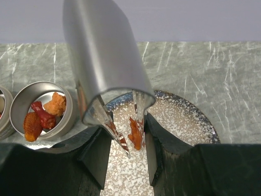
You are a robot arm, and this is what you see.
the point at (132, 18) observed depth (centimeters) = 36.1
distance from camera to the point at (206, 118) (centimeters) = 32.5
lens-to-speckled plate located at (184, 118) distance (centimeters) = 34.1
viewer distance to the point at (232, 63) (centimeters) = 39.2
the point at (173, 57) z distance from camera (centimeters) = 40.2
estimated depth of the point at (25, 143) (centimeters) = 34.1
